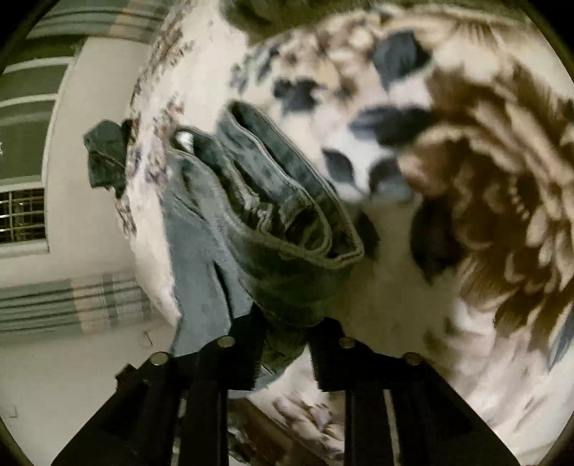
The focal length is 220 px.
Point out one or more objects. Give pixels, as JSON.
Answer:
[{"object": "brown-and-blue flower blanket", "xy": [484, 179]}, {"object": "striped curtain", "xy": [72, 305]}]

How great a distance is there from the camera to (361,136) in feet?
0.400

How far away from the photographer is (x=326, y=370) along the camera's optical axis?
0.065 meters

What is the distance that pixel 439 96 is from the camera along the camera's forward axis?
85 mm

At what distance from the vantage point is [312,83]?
0.455 ft

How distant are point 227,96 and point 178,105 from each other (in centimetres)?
16.3

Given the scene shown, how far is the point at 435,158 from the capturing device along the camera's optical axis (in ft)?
0.311

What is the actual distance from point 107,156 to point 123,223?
35.3 cm

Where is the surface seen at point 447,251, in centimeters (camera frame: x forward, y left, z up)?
(9.6, -8.7, -0.5)

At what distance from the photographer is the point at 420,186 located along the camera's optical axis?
0.103 metres

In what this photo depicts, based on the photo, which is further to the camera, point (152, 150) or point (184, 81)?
point (152, 150)

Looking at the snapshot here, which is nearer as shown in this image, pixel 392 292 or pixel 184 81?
pixel 392 292

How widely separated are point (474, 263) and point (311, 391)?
0.572 ft

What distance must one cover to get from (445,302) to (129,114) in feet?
3.852

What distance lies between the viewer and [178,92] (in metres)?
0.298

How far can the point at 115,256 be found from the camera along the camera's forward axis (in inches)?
48.12

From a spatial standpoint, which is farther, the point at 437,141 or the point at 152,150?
the point at 152,150

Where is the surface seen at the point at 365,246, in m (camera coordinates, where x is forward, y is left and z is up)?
(0.129, -0.048, -0.002)
